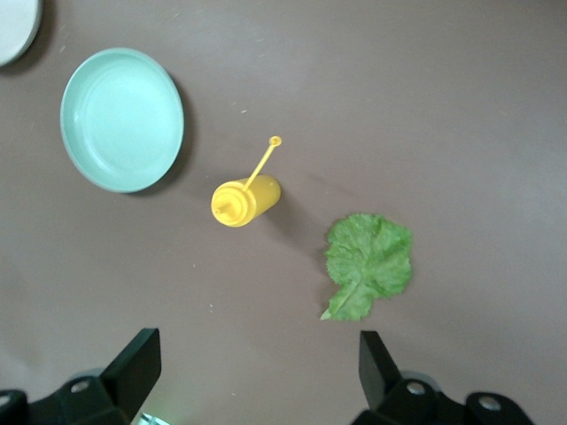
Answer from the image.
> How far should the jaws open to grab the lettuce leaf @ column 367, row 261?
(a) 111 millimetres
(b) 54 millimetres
(a)
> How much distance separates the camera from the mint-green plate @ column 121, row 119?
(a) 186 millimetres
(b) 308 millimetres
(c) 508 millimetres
(c)
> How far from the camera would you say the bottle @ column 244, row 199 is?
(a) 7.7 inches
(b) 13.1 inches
(b)
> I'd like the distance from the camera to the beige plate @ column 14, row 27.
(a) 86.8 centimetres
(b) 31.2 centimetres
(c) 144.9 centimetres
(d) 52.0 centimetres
(d)
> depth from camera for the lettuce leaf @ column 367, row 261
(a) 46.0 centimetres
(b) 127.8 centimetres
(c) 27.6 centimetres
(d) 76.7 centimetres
(a)
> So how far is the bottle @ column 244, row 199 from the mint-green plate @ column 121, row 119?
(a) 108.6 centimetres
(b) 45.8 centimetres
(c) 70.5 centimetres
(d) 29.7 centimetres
(d)
